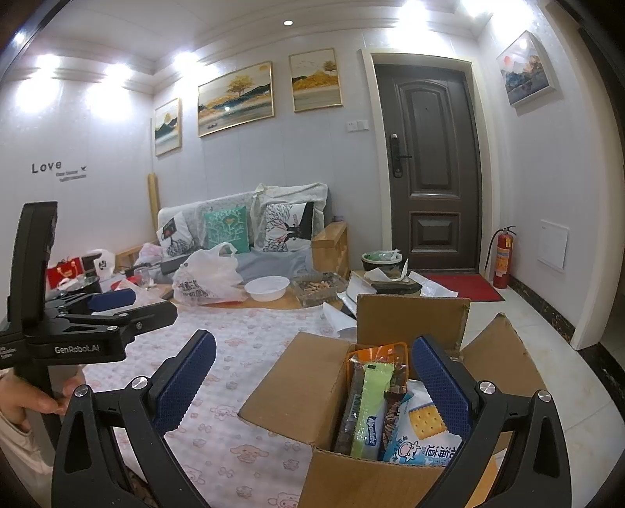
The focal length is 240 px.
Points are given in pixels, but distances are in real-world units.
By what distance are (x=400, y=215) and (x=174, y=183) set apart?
222.3cm

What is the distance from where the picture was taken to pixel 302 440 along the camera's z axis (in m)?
0.162

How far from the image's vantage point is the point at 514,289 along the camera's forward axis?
4.708ft

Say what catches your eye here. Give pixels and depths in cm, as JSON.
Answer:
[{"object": "green bar", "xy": [369, 410], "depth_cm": 20.8}, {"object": "blue-and-white cracker bag", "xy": [422, 430], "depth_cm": 15.4}, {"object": "orange pack", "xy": [377, 350], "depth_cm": 26.8}, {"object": "open cardboard box", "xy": [297, 391], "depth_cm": 21.9}]

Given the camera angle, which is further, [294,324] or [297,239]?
[297,239]

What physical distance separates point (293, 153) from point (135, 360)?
1787 mm

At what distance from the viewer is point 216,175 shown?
196.7 centimetres

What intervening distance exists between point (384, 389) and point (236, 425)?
0.737ft

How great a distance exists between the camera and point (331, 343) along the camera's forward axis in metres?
0.288

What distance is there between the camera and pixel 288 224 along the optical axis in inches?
67.88

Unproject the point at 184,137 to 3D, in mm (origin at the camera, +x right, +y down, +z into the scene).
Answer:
(-1275, -1284, 1914)

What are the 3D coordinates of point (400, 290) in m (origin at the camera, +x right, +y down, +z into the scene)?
(0.196, 0.052, 0.502)

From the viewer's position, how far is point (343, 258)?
1.521 m

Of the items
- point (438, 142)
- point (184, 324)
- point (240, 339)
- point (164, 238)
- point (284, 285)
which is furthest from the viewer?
point (164, 238)

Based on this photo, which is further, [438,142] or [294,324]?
[438,142]

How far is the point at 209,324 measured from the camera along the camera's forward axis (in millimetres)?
588

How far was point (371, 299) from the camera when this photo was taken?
0.847 ft

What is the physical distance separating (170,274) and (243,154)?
116.2 cm
